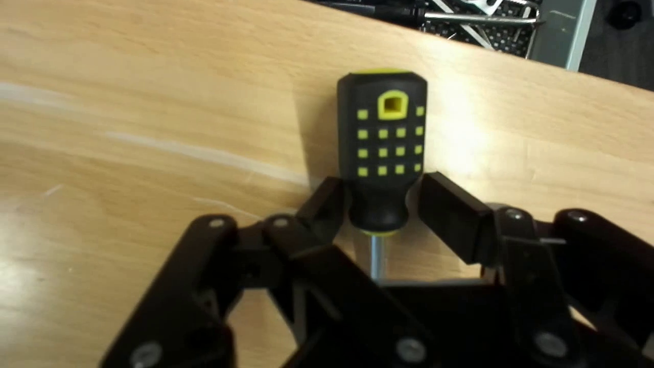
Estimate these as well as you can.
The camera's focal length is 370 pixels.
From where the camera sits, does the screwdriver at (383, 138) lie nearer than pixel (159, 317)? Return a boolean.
False
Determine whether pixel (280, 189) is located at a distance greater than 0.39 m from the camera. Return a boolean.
False
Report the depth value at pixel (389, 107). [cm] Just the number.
14.3
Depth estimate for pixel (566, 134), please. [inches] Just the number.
6.9
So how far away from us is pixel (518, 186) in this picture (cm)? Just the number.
17.6
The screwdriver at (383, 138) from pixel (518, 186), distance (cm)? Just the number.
7.8
